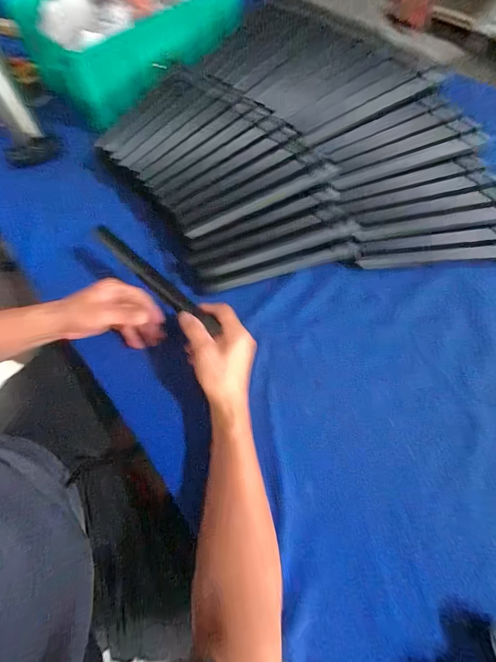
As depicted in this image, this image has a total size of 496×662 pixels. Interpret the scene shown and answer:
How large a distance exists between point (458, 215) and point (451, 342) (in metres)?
0.20

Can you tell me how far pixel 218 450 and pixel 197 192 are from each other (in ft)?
1.27

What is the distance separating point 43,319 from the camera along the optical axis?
361 mm

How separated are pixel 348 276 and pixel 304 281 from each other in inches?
2.71

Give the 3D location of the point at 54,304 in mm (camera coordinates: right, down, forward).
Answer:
(-250, -34, 366)

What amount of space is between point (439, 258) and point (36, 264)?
3.087 feet

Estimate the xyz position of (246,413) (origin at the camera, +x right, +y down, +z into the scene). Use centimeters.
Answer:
(-0.4, 9.4, 34.5)

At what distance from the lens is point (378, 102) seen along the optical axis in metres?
0.51

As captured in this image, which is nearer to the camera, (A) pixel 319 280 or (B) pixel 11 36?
(A) pixel 319 280

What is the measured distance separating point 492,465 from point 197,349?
15.56 inches

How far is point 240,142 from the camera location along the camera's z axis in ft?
1.65

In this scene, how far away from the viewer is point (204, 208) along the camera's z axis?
46.4 centimetres

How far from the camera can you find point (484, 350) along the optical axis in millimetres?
445

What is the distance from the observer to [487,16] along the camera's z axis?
1.71 meters

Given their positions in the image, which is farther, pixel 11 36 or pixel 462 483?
pixel 11 36

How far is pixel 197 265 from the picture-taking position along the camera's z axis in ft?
1.51

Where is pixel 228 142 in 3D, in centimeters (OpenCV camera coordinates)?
(-3.5, -32.0, 50.4)

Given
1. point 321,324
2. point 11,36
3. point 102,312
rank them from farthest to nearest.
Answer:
1. point 11,36
2. point 321,324
3. point 102,312

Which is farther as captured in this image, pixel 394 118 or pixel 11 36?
pixel 11 36

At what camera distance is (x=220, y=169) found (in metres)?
0.48

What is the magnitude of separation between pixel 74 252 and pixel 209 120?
50.4cm

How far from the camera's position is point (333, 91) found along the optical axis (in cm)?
52.3

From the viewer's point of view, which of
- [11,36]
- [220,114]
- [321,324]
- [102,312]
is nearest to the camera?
[102,312]
